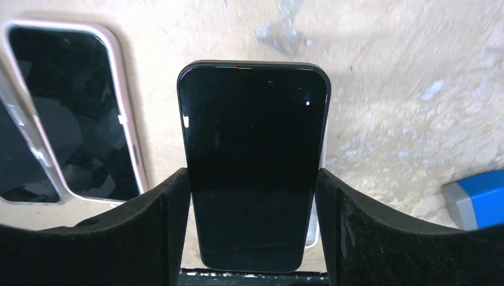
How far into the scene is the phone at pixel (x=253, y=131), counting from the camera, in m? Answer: I'd say 0.13 metres.
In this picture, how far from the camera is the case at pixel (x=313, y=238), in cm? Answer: Roughly 26 centimetres from the viewpoint.
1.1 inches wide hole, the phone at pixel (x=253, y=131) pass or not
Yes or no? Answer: No.
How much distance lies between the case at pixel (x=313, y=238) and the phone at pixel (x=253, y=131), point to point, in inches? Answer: It's about 7 inches.
